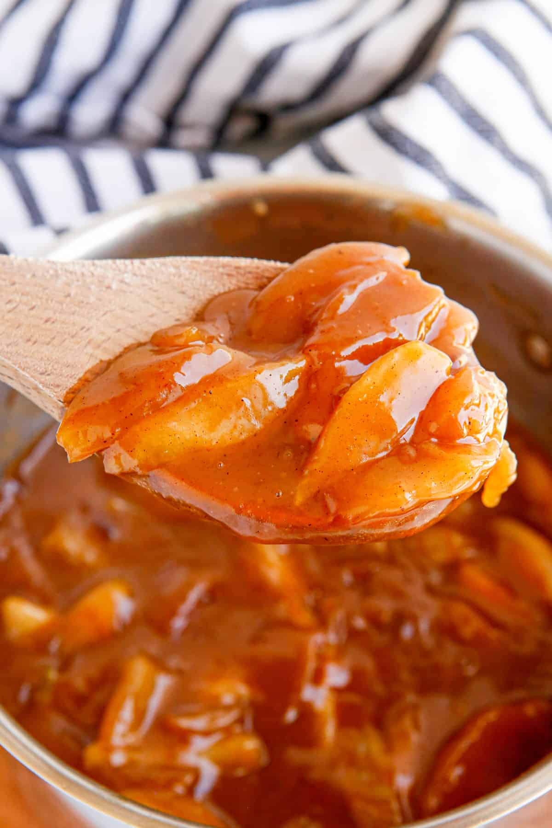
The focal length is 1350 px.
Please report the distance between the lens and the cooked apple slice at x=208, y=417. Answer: 209 mm
